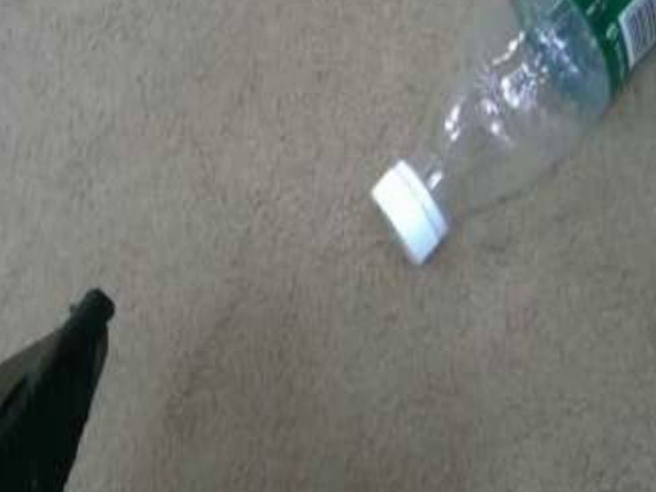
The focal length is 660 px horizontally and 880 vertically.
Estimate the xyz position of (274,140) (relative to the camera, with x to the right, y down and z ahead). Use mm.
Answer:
(-24, -36, 313)

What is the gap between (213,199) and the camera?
0.311m

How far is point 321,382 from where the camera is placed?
0.862 ft

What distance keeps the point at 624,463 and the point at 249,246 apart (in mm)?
166

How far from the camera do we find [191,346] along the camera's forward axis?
28.6 cm

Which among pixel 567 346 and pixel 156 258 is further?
pixel 156 258

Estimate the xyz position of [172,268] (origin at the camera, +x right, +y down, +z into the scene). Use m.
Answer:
(-0.070, 0.008, 0.304)

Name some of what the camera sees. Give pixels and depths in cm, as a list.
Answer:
- plastic bottle (574,30): 25.1 cm

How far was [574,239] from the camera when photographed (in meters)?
0.256

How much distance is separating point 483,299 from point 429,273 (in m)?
0.023

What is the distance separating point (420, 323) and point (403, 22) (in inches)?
4.59

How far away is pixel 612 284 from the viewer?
0.245 m

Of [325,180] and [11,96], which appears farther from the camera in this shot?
[11,96]

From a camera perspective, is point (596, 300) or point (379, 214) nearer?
point (596, 300)

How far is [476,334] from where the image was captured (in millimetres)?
253

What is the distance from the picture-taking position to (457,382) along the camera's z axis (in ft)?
0.813

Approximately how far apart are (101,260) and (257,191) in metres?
0.080

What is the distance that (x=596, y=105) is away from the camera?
261mm
